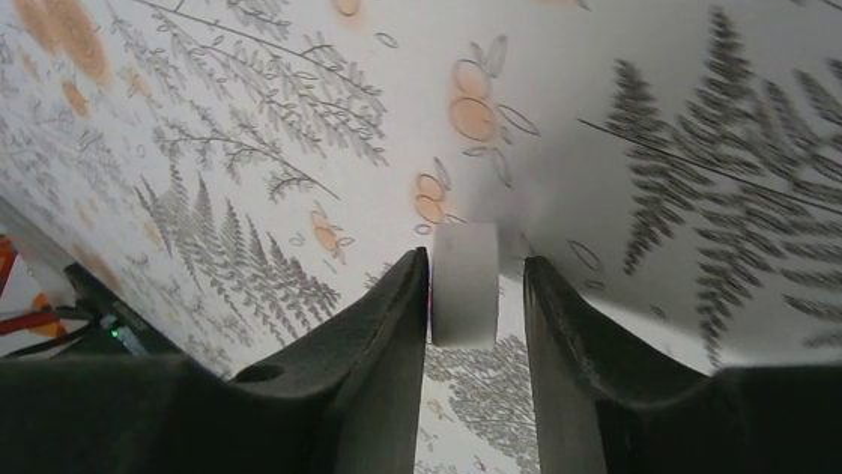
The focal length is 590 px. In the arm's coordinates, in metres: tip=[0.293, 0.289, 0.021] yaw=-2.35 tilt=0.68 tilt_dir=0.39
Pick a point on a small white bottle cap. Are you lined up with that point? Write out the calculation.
Small white bottle cap: at (465, 283)
Where the gripper would land if lowered vertically: (477, 266)
Error right in the image ≈ 0.004 m
Error up in the image ≈ 0.003 m
Image right, in the arm's axes = (cos(yaw), sin(yaw)) = (cos(-2.35), sin(-2.35)) = (-0.703, -0.711)
Image up, in the arm's axes = (-sin(yaw), cos(yaw)) = (0.711, -0.703)
Move = error right × image right + error up × image up = 0.004 × (-0.703, -0.711) + 0.003 × (0.711, -0.703) = (-0.001, -0.005) m
New position = tip + move = (0.293, 0.289) + (-0.001, -0.005) = (0.292, 0.284) m
Distance to move = √((-0.001)² + (-0.005)²) = 0.005 m
Lined up (within 0.02 m)? 0.005 < 0.02, so yes
